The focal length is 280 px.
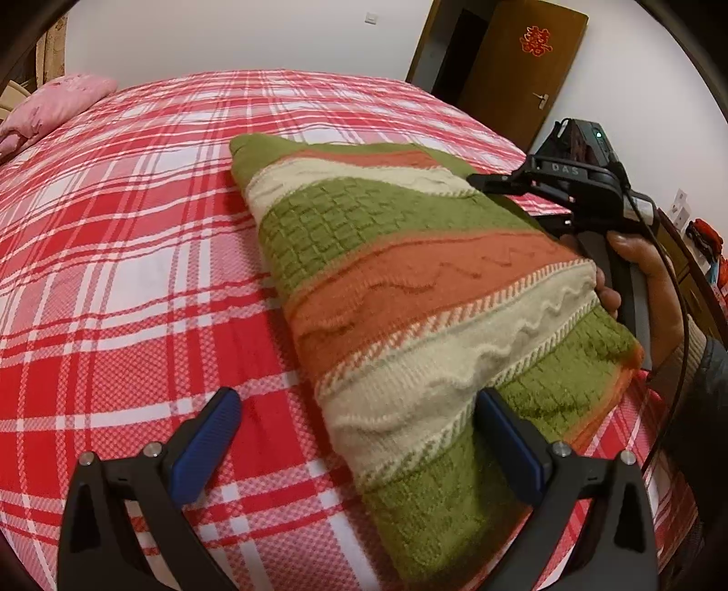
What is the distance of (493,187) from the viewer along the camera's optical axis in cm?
20.2

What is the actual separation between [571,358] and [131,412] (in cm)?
22.2

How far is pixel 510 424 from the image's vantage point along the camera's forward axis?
7.9 centimetres

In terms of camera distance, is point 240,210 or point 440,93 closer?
point 240,210

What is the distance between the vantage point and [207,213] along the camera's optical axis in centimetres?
17.2

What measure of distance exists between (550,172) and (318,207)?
173 mm

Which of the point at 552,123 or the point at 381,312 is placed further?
the point at 552,123

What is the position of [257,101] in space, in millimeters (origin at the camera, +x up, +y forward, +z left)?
(359, 355, 169)

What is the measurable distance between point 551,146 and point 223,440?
2293 millimetres

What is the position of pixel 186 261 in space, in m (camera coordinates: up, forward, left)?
(0.029, 0.144, 0.103)

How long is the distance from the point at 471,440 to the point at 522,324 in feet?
0.173

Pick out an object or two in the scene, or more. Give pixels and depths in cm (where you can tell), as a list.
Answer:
- sweater [409,282]: 9.6 cm
- pink pillow [54,104]
- plaid bedsheet [113,255]

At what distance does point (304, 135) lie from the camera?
0.268m

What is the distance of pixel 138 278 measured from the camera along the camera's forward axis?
128 mm

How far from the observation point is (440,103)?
0.691 metres

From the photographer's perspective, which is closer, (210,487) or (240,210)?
(210,487)

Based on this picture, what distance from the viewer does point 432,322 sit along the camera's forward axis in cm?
8.9

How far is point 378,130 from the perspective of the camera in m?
0.321
